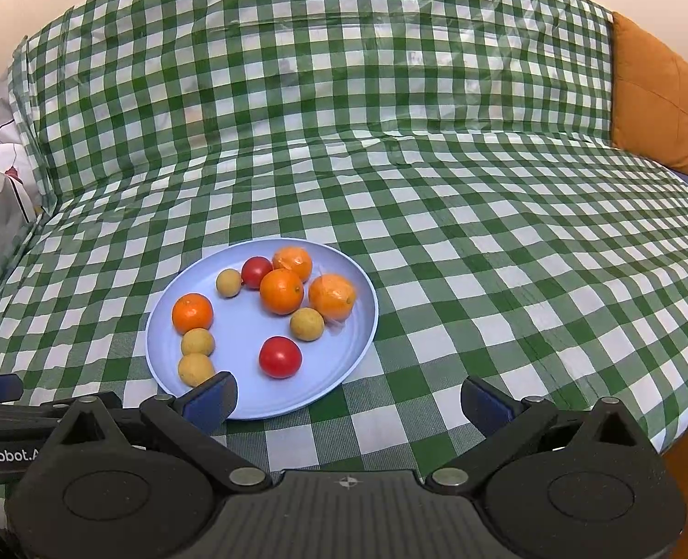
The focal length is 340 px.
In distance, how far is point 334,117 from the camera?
23.92 inches

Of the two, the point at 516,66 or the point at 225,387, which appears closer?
the point at 225,387

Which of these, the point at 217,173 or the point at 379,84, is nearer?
the point at 217,173

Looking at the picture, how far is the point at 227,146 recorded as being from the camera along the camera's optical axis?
58.9 centimetres

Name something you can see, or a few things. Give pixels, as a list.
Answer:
- light blue plate [352, 355]
- orange cushion [651, 107]

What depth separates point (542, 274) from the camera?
326mm

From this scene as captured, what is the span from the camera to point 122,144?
527 millimetres

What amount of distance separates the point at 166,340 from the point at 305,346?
12.4 cm

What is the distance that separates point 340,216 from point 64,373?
361mm

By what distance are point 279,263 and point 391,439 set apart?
183 mm

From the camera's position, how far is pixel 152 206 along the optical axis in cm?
46.6

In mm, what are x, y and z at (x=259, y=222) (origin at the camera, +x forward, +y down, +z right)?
(410, -70, -104)

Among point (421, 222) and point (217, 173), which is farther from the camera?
point (217, 173)

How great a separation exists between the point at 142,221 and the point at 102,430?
1.510 ft

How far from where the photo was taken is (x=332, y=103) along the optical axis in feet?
1.942

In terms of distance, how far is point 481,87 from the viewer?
601 millimetres

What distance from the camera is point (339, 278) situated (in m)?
0.287

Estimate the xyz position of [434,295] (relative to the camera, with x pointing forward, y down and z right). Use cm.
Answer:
(31.1, 1.5, 8.4)
